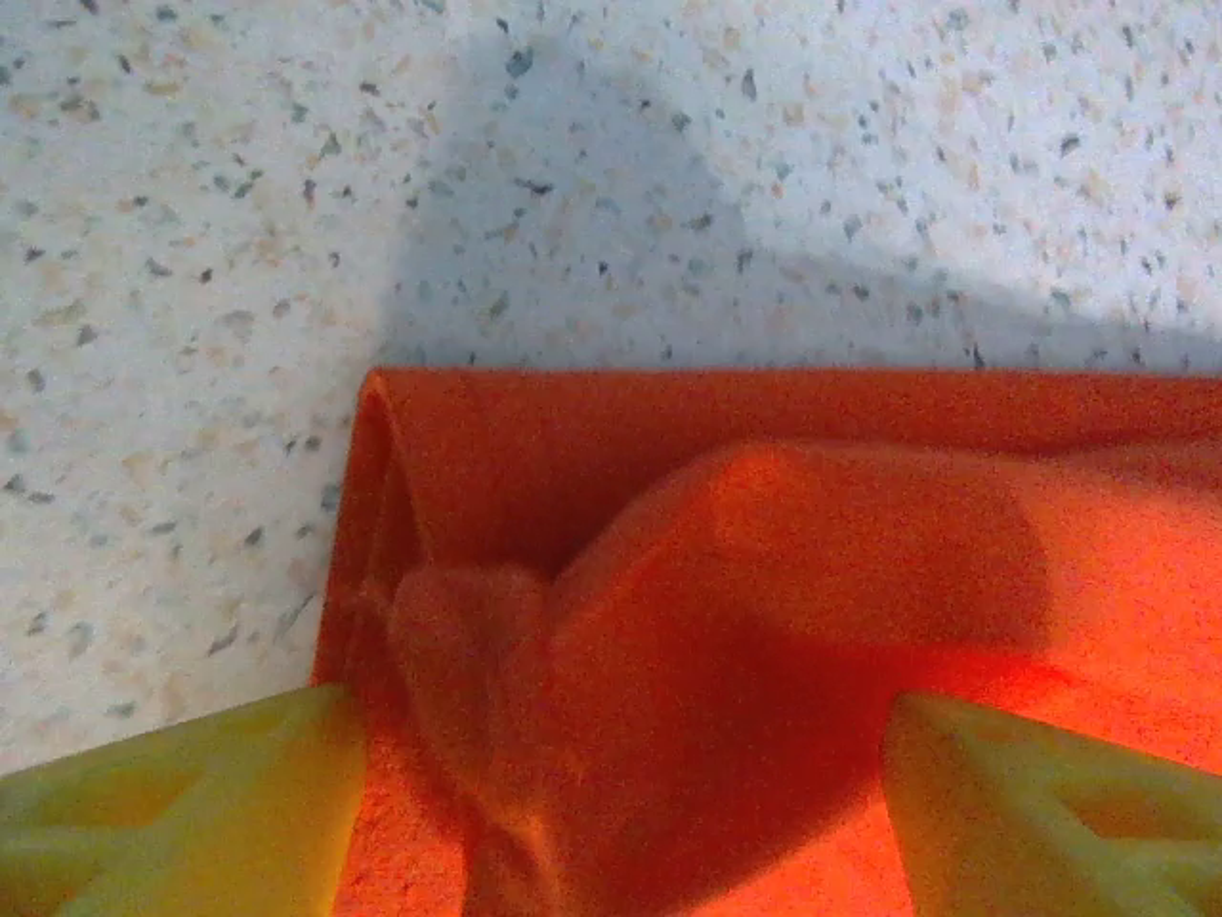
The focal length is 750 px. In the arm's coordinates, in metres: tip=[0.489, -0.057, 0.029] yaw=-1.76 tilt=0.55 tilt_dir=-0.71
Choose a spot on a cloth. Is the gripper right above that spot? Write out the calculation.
Cloth: at (634, 612)
Where the gripper would land: (621, 730)
Error right in the picture ≈ 0.000 m
Error up in the picture ≈ 0.017 m
Picture right, in the arm's axes = (cos(yaw), sin(yaw)) = (cos(-1.76), sin(-1.76)) = (-0.188, -0.982)
Picture up, in the arm's axes = (-sin(yaw), cos(yaw)) = (0.982, -0.188)
Move = error right × picture right + error up × picture up = 0.000 × (-0.188, -0.982) + 0.017 × (0.982, -0.188) = (0.017, -0.003) m
Target = tip + move = (0.489, -0.057) + (0.017, -0.003) = (0.506, -0.060) m
Length of the move = √(0.017² + (-0.003)²) = 0.017 m
Lined up (within 0.02 m)? 0.017 < 0.02, so yes
